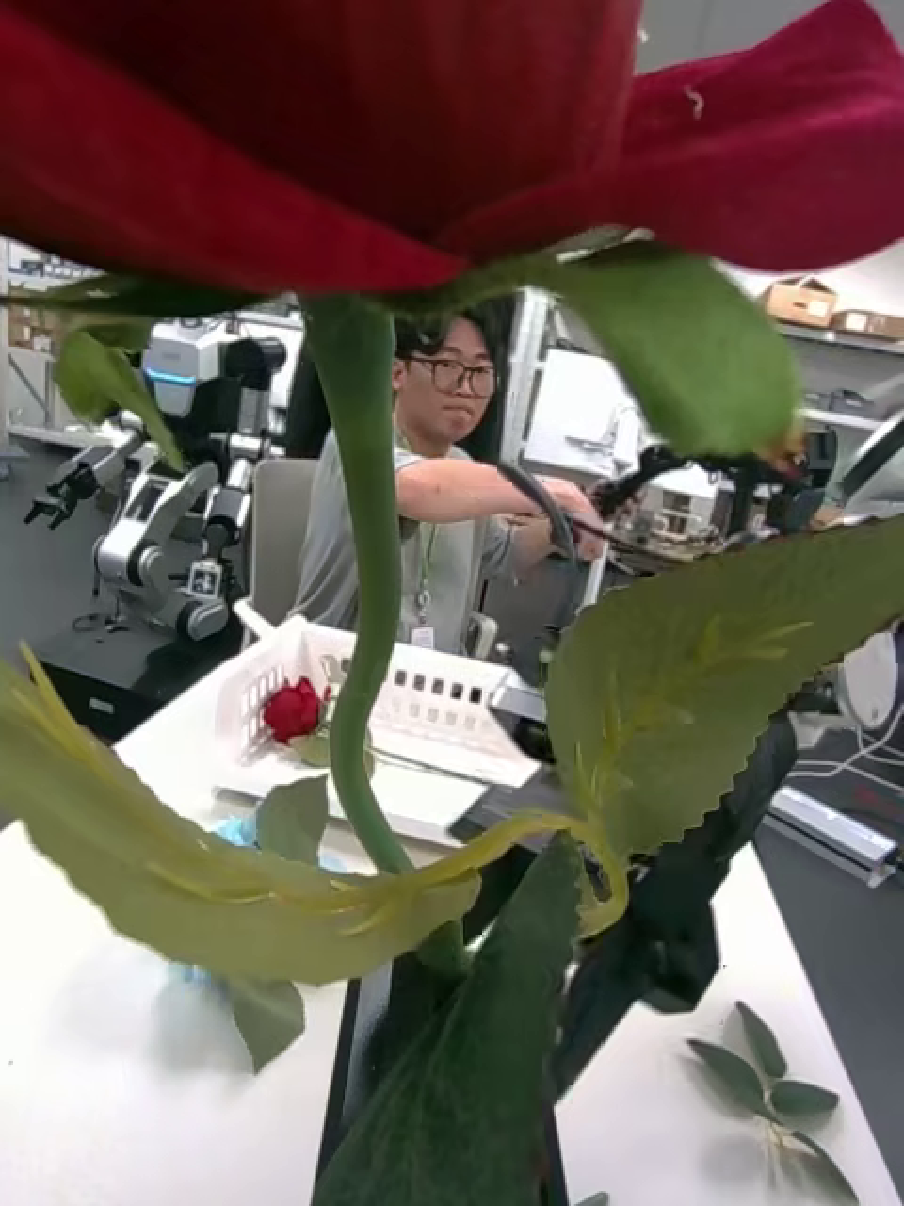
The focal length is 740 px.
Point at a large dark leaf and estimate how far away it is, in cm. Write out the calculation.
Location: (761, 1041)
Edge pixels: (745, 1005), (780, 1076)
Size in pixels = sqrt((780 - 745)**2 + (1076 - 1005)**2) = 79 px
Physical size ~ 5.7 cm
Depth = focal length * physical size / size in pixels = 740 * 5.7 / 79 = 53.4 cm
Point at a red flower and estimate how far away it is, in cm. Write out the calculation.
Location: (300, 709)
Edge pixels: (268, 724), (319, 699)
Size in pixels = sqrt((319 - 268)**2 + (724 - 699)**2) = 57 px
Physical size ~ 6.5 cm
Depth = focal length * physical size / size in pixels = 740 * 6.5 / 57 = 84.4 cm
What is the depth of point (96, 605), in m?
3.217
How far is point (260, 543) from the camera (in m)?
1.592
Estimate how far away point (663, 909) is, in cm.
27.2
